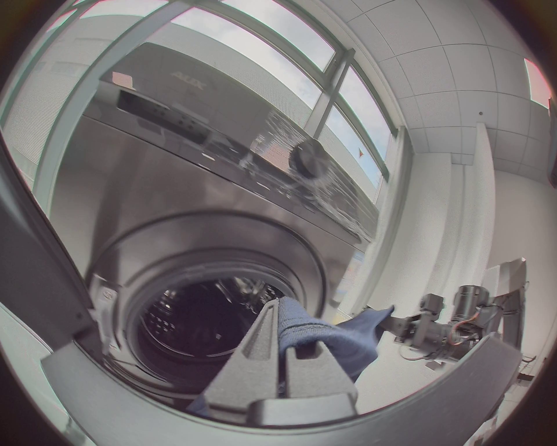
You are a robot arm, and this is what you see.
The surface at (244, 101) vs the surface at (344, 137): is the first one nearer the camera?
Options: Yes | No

Yes

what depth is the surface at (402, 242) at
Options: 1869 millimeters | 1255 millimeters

1869 millimeters

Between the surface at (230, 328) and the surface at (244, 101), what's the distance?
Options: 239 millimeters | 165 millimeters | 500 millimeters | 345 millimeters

500 millimeters

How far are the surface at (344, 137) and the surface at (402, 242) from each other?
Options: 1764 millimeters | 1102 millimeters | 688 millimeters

1764 millimeters

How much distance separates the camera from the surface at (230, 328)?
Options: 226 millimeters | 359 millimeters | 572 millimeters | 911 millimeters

359 millimeters

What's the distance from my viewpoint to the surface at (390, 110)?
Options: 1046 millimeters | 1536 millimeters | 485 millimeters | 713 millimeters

1536 millimeters

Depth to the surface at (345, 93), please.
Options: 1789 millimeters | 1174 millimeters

1174 millimeters

